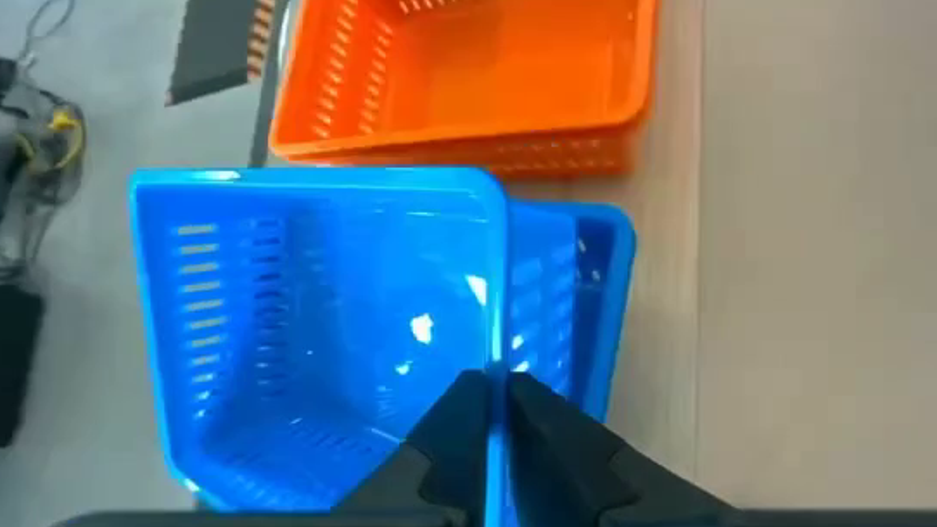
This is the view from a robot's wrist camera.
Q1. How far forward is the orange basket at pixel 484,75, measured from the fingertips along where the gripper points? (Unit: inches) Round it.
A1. Approximately 9 in

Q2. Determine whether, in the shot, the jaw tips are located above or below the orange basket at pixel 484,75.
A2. Below

